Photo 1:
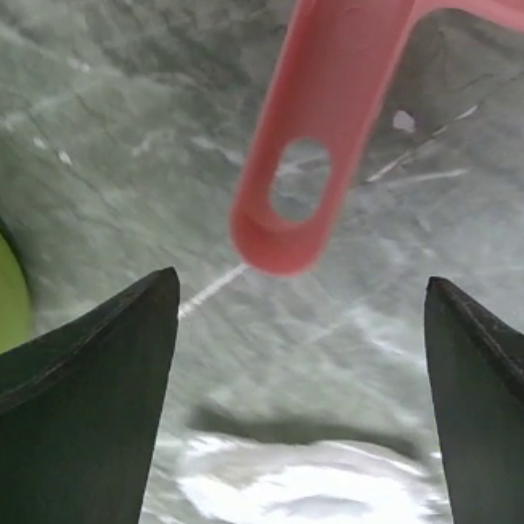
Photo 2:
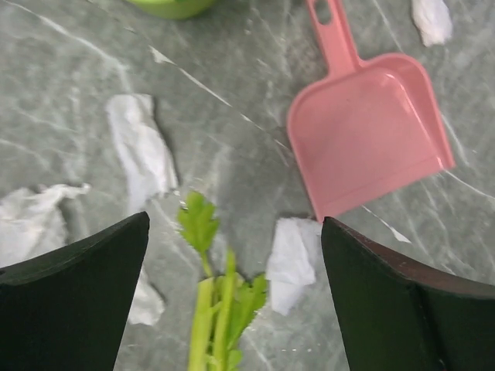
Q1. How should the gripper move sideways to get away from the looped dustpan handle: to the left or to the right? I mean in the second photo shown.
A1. left

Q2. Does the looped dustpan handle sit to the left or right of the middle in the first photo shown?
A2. right

